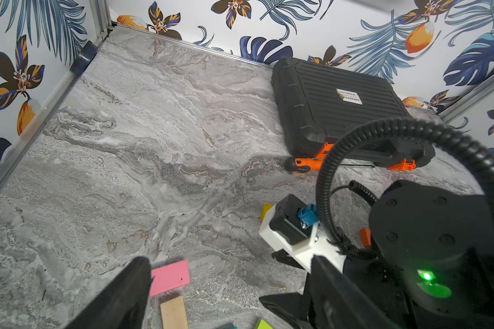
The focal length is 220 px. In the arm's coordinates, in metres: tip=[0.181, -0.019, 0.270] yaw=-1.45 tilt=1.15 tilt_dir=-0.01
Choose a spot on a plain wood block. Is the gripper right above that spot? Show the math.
Plain wood block: at (174, 310)
Spot straight below the gripper: (179, 308)
Gap right in the picture ~ -0.006 m
Gap up in the picture ~ -0.001 m
Picture right, in the arm's axes = (cos(yaw), sin(yaw)) = (cos(-1.45), sin(-1.45)) = (0.121, -0.993)
Picture up, in the arm's axes = (-sin(yaw), cos(yaw)) = (0.993, 0.121)
Move = gap right * picture right + gap up * picture up = -0.006 * (0.121, -0.993) + (-0.001) * (0.993, 0.121) = (-0.002, 0.006) m
Target = tip + move = (0.181, -0.019) + (-0.002, 0.006) = (0.179, -0.013) m
Length of the move = sqrt((-0.002)**2 + 0.006**2) = 0.006 m
Lined up (within 0.02 m)? 0.006 < 0.02, so yes
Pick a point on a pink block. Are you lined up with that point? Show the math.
Pink block: at (171, 276)
Spot straight below the gripper: (179, 308)
Gap right in the picture ~ -0.015 m
Gap up in the picture ~ 0.034 m
Picture right, in the arm's axes = (cos(yaw), sin(yaw)) = (cos(-1.45), sin(-1.45)) = (0.121, -0.993)
Picture up, in the arm's axes = (-sin(yaw), cos(yaw)) = (0.993, 0.121)
Move = gap right * picture right + gap up * picture up = -0.015 * (0.121, -0.993) + 0.034 * (0.993, 0.121) = (0.032, 0.019) m
Target = tip + move = (0.181, -0.019) + (0.032, 0.019) = (0.213, 0.000) m
Length of the move = sqrt(0.032**2 + 0.019**2) = 0.037 m
Lined up (within 0.02 m)? 0.037 >= 0.02, so no
